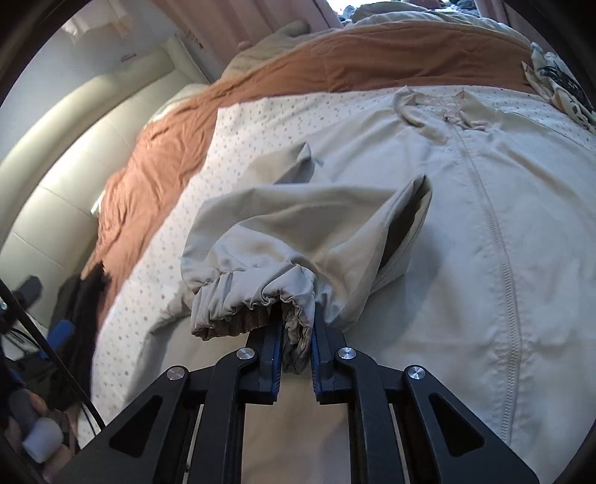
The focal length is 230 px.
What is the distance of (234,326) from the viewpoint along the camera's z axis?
0.104m

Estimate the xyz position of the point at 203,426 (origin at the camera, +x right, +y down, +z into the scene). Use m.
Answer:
(-0.022, 0.043, 0.041)

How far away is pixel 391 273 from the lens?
141mm

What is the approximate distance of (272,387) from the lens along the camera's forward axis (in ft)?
0.203

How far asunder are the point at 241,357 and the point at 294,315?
28 millimetres

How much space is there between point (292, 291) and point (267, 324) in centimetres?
1.7

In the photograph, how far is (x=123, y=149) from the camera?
730 mm

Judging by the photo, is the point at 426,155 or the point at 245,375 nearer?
the point at 245,375

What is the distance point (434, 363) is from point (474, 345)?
0.033m

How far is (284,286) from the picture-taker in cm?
9.0

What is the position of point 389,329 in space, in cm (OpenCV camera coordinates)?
(6.8, 5.8, 15.3)

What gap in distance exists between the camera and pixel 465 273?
0.154 m

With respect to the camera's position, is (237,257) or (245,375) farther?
(237,257)

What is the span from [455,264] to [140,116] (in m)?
1.251

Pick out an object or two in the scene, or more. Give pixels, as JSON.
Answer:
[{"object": "white dotted sheet", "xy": [238, 130]}, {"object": "padded headboard", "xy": [75, 149]}, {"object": "pale beige zip jacket", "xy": [466, 231]}]

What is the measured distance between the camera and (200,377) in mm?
62

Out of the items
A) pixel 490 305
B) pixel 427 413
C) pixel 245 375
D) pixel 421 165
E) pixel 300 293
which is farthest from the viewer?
pixel 421 165

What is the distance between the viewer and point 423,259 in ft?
0.566
